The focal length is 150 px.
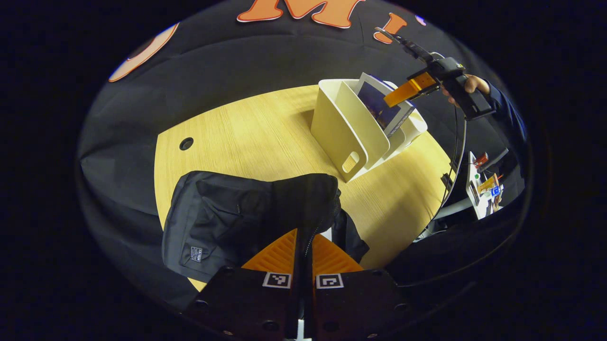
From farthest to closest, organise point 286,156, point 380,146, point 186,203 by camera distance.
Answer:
point 286,156 → point 380,146 → point 186,203

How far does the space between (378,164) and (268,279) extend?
48.5 centimetres

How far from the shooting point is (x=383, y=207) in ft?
1.268

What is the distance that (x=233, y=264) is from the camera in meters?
0.243

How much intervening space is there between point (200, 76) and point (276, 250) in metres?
0.552

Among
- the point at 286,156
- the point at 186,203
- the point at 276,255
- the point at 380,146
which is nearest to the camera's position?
the point at 276,255

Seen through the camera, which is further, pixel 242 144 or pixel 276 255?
pixel 242 144

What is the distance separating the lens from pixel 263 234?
292 millimetres

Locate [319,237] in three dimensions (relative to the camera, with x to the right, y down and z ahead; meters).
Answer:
(0.016, 0.063, 0.124)

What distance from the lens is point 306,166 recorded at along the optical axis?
1.367 ft

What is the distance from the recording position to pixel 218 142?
42.5 cm

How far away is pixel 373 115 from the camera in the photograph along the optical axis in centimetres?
34.9

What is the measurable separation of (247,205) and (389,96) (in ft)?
1.384

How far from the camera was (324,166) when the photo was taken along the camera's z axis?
0.423 m

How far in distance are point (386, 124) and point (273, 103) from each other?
420mm

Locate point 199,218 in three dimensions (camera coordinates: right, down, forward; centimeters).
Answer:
(-22.2, 10.7, 26.2)

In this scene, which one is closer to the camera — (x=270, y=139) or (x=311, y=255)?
(x=311, y=255)

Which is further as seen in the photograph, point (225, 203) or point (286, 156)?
point (286, 156)

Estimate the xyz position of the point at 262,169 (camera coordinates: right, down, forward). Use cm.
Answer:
(-10.5, -1.6, 39.7)

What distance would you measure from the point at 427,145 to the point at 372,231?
0.570 meters

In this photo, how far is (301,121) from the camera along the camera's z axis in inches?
19.43

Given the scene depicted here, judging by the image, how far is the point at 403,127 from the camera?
410 mm

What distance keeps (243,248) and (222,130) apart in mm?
423
